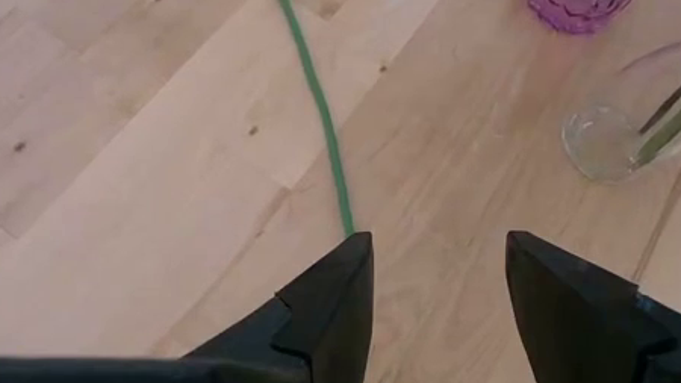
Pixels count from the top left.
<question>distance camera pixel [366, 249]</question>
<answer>The depth is 9.7 cm.</answer>
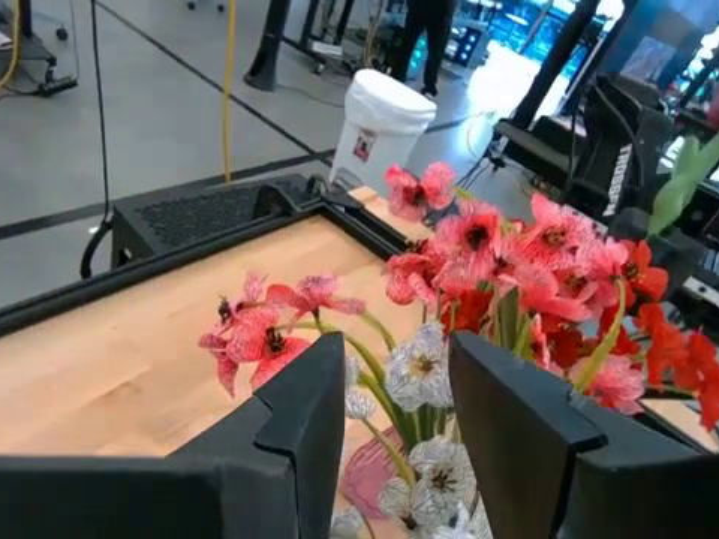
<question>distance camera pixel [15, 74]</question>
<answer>The depth is 240.7 cm.</answer>
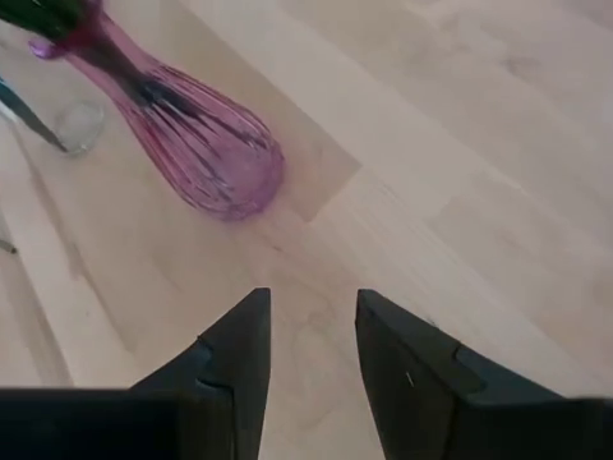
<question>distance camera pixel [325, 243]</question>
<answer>The depth is 23.8 cm.</answer>
